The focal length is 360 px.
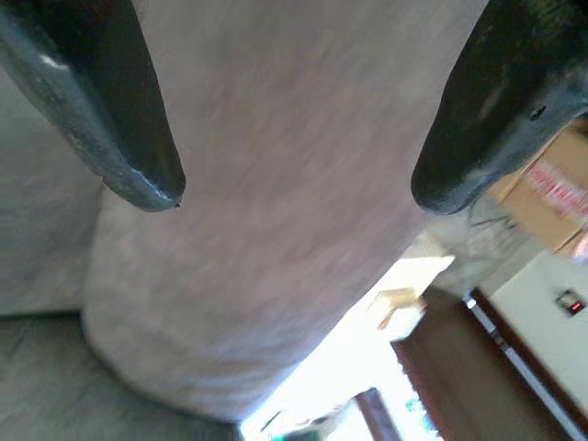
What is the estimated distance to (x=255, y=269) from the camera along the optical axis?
302 millimetres

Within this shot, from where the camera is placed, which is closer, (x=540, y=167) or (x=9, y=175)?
(x=9, y=175)

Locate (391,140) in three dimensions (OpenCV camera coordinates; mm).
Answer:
(63, -51, 238)

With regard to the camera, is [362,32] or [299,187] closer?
[362,32]

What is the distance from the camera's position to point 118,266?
0.35 metres

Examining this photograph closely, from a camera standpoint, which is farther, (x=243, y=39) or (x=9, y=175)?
(x=9, y=175)

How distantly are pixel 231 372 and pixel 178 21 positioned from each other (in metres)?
0.36

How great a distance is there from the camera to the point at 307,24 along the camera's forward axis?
19.7 cm

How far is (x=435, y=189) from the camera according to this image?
9.0 centimetres

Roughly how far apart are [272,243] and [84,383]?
1.010 feet

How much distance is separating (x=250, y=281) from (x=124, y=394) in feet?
0.83

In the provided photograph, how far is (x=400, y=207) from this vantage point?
0.929 ft

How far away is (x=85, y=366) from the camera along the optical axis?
16.67 inches

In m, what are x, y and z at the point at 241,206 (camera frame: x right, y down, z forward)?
(-0.040, -0.009, 0.264)

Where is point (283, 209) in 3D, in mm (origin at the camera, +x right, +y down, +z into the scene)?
(-9, -6, 265)

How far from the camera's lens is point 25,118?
0.906 feet

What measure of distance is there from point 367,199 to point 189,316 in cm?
20.8

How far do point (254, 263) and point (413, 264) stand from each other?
0.63 meters

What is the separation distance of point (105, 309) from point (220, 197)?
241mm

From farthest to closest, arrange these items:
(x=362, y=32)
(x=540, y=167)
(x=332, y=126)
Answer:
1. (x=540, y=167)
2. (x=332, y=126)
3. (x=362, y=32)

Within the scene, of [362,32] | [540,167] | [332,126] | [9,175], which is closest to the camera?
[362,32]

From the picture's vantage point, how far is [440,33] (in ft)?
0.67

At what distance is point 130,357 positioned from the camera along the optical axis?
0.42 metres
